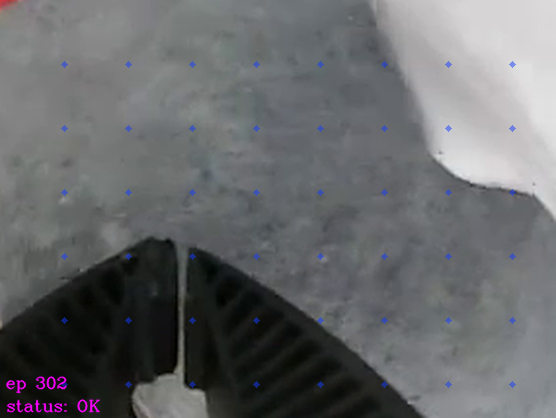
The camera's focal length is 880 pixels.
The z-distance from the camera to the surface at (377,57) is 214mm.
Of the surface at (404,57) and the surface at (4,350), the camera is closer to the surface at (4,350).
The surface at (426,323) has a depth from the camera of 252mm.
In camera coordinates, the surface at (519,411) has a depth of 268mm.
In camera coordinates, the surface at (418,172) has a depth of 229mm.
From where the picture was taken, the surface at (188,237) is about 235mm away.
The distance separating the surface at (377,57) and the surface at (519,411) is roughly 119mm.
